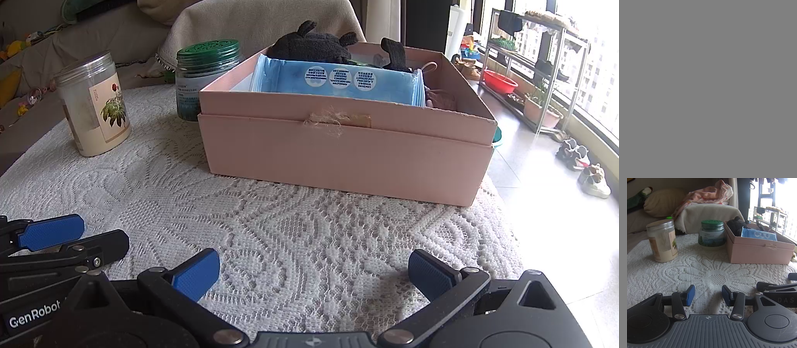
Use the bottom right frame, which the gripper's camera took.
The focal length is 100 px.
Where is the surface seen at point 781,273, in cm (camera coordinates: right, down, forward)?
(18.2, 2.6, 20.6)

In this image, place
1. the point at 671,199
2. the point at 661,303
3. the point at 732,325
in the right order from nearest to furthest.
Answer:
the point at 732,325, the point at 661,303, the point at 671,199

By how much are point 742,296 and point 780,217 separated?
7.452ft

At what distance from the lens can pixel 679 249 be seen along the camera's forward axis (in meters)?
0.294

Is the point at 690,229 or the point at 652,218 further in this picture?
the point at 652,218

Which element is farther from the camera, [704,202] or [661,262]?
[704,202]

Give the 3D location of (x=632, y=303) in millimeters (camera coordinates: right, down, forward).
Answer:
(-146, 74, 123)

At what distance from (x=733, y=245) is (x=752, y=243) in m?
0.043

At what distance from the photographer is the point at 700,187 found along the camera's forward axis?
91.9 centimetres

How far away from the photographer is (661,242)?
204mm

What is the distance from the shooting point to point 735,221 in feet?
0.988

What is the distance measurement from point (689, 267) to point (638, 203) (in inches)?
39.88

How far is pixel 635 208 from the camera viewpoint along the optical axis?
678 millimetres

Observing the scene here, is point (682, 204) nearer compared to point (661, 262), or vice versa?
point (661, 262)

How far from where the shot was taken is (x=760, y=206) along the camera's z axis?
7.786ft

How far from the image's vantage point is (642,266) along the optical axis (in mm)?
214

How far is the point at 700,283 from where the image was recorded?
179mm

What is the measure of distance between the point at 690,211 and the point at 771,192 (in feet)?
8.724

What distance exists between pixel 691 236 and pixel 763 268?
0.985 ft

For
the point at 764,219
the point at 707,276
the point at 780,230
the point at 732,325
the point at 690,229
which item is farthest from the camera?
the point at 764,219

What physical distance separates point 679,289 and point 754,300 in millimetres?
128

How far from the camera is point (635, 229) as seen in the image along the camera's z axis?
2.602 feet

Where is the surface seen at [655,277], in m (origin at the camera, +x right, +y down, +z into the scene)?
(-0.122, 0.031, 0.187)
